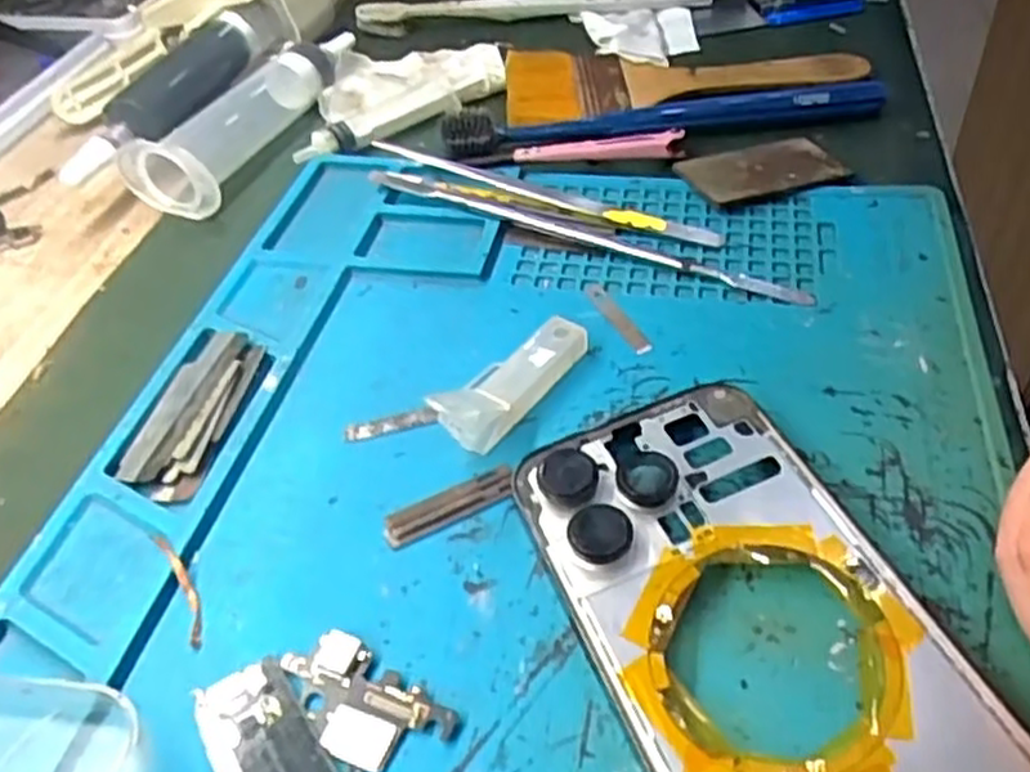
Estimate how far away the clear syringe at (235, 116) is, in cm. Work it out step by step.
Opposite edges: (122, 179), (354, 36)
Physical span across the view ≈ 11.8 cm
Span in the image = √((354 - 122)² + (179 - 36)²) = 273 px
Focal length ≈ 870 px
Distance = focal length · physical span / span in the image = 870 · 11.8 / 273 = 37.6 cm
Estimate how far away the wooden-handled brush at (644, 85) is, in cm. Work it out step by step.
Opposite edges: (506, 76), (867, 76)
Physical span across the view ≈ 16.6 cm
Span in the image = 867 - 506 = 361 px
Distance = focal length · physical span / span in the image = 870 · 16.6 / 361 = 40.0 cm
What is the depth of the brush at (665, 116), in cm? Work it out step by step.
Opposite edges: (442, 135), (884, 102)
Physical span across the view ≈ 18.3 cm
Span in the image = √((884 - 442)² + (135 - 102)²) = 443 px
Distance = focal length · physical span / span in the image = 870 · 18.3 / 443 = 35.9 cm
